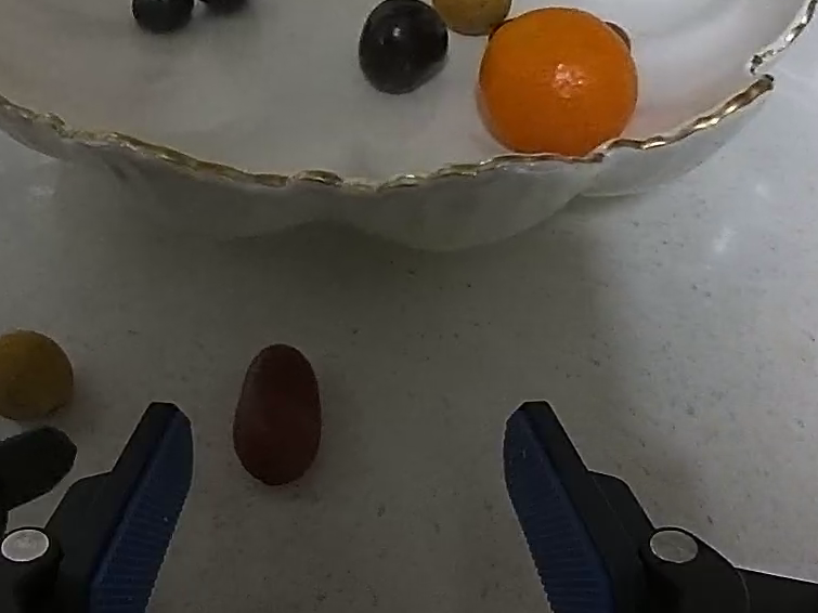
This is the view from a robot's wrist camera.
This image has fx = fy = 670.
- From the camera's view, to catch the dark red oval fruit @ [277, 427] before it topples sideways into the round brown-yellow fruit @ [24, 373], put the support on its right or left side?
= left
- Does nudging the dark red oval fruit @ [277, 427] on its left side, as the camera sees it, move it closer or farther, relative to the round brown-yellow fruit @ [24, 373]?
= farther
